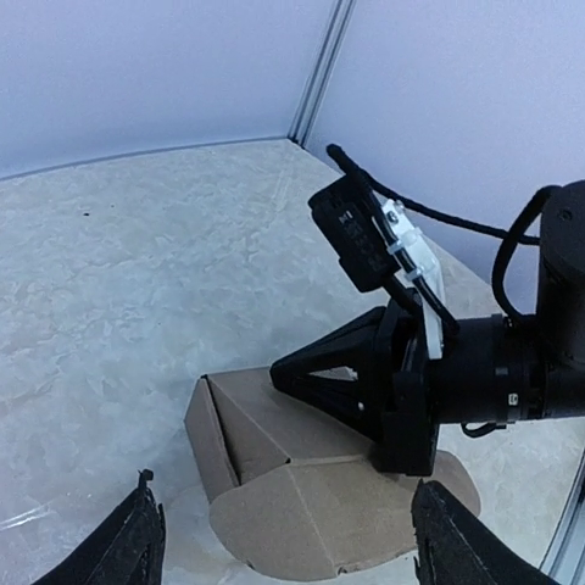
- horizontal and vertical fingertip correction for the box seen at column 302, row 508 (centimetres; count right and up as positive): (0.8, -6.8)
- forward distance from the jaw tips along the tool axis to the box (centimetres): 4.8
